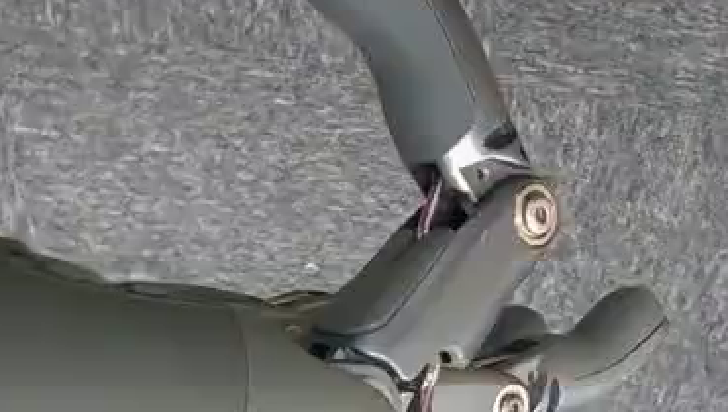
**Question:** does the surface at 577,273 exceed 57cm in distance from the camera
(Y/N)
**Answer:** Y.

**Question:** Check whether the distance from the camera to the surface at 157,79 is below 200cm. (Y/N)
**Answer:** Y.

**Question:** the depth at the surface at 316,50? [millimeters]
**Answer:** About 862mm.

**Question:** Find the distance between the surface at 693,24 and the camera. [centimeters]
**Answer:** About 76.3cm.

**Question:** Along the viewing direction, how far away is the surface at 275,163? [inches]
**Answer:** About 37.2in.

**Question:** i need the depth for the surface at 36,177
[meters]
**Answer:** About 1.014m.

